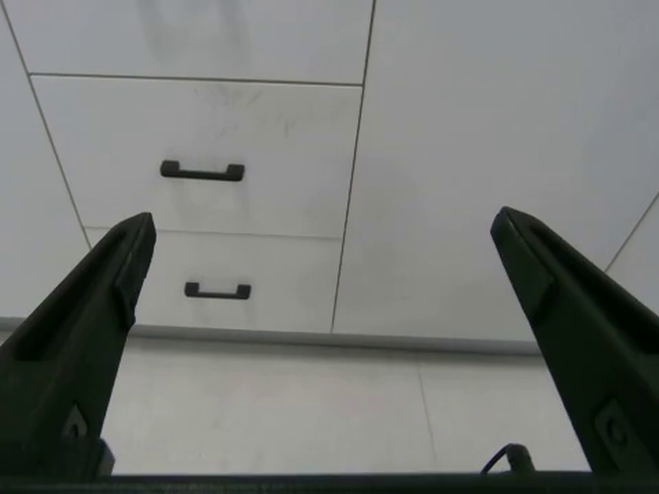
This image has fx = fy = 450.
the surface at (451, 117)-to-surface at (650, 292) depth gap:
19.4 centimeters
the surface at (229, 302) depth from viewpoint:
71.2 centimeters
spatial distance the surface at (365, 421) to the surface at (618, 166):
52.7 centimeters
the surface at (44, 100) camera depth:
49.7 centimeters
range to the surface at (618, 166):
57.3 centimeters
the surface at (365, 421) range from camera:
76.7 centimeters
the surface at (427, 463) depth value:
73.3 centimeters
